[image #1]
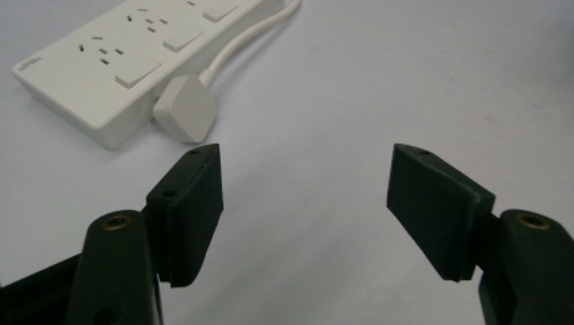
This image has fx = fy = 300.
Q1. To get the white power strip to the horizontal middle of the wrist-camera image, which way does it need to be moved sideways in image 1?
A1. right

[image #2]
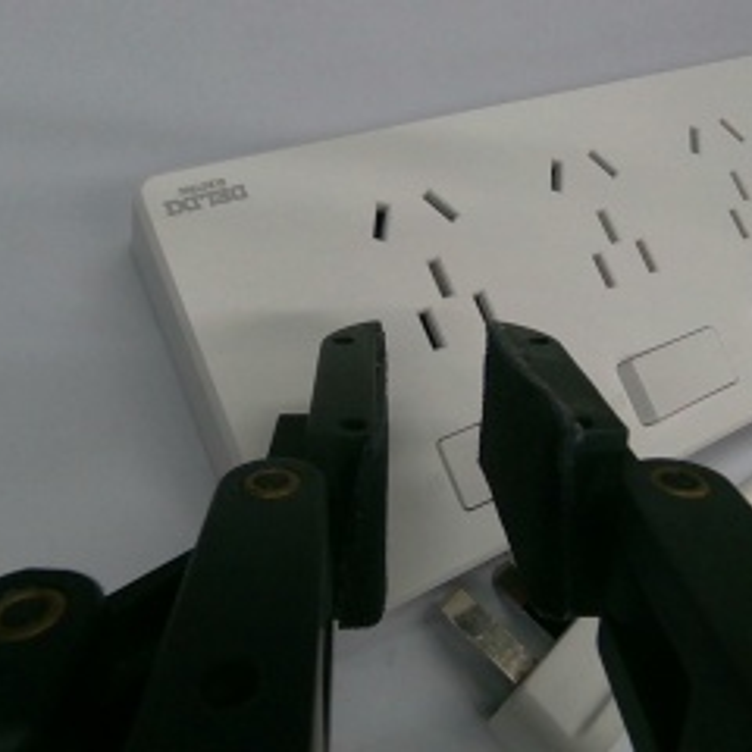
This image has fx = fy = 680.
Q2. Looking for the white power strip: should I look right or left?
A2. right

